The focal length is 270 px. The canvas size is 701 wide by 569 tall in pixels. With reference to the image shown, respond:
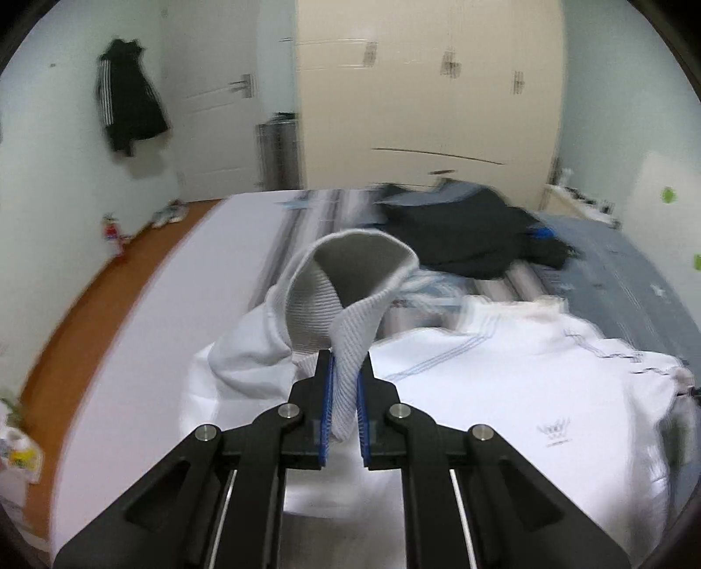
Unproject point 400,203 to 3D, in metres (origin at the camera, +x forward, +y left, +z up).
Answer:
(0.653, -0.142, 0.208)

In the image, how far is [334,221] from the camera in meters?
0.717

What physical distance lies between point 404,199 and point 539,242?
1.351ft

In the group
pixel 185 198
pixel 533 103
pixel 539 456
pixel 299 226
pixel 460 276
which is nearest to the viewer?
pixel 539 456

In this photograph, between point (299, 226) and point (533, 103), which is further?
point (533, 103)

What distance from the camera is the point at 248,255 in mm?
594

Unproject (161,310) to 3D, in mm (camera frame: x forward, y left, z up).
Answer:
(454, 373, -51)

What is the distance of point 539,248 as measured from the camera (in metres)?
0.599

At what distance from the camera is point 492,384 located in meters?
0.320

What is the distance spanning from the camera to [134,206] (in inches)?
60.52

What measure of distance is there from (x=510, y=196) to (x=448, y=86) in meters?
0.798

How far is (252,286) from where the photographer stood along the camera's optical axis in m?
0.515

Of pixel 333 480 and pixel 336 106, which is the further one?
pixel 336 106

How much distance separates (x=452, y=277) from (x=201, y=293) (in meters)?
0.527

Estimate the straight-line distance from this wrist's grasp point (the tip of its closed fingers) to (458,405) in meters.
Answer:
0.258

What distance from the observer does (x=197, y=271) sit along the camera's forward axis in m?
0.549

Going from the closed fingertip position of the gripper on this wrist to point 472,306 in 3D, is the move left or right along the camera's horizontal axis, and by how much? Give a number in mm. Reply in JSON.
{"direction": "right", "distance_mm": 196}

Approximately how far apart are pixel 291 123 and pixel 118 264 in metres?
1.503

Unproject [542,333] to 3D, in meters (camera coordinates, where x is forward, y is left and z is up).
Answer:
(0.363, -0.340, -0.083)

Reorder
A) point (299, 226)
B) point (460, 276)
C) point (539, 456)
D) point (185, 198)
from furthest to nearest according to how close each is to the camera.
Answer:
1. point (185, 198)
2. point (299, 226)
3. point (460, 276)
4. point (539, 456)

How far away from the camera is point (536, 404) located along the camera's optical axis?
0.290m

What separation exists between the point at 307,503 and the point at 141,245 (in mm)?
2043

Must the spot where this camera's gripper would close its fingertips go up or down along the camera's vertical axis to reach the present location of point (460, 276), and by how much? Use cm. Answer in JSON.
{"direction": "up", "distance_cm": 5.4}

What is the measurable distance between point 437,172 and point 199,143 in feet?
5.882

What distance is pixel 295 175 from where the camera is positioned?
153.4 cm

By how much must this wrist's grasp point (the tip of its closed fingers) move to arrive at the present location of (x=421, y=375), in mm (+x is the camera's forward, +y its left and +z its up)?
(205, -104, -87)

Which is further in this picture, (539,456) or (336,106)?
(336,106)
